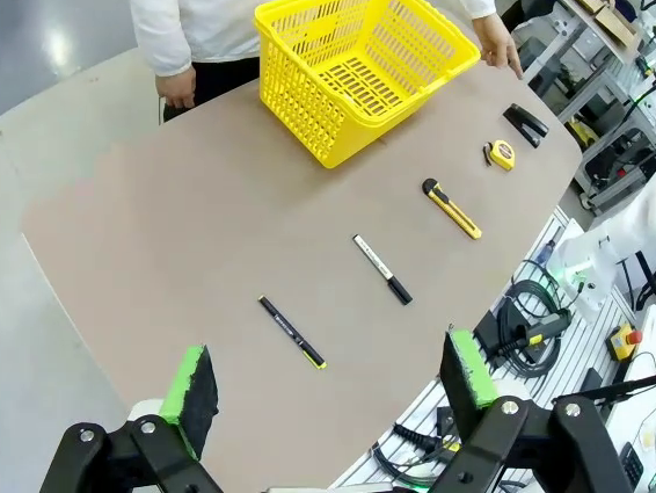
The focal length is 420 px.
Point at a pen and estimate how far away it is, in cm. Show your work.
Pixel: (312, 354)
Endpoints: (259, 297), (324, 367)
Span in pixels = √((324 - 259)² + (367 - 297)²) = 96 px
Real span ≈ 13.6 cm
Distance from the camera = focal length × real span / span in pixels = 420 × 13.6 / 96 = 59.5 cm
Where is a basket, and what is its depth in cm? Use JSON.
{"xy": [358, 52], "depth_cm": 84.0}
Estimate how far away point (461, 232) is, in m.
0.74
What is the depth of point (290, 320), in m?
0.59
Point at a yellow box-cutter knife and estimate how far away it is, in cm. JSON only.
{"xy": [430, 188], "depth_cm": 74.2}
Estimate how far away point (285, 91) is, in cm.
62.9
